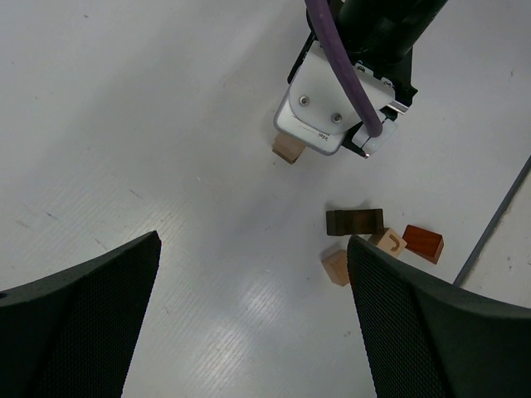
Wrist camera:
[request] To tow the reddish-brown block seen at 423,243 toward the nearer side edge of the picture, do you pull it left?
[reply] no
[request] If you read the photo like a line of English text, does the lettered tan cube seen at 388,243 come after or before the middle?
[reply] after
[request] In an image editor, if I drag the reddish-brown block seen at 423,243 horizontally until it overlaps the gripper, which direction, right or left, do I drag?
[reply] left
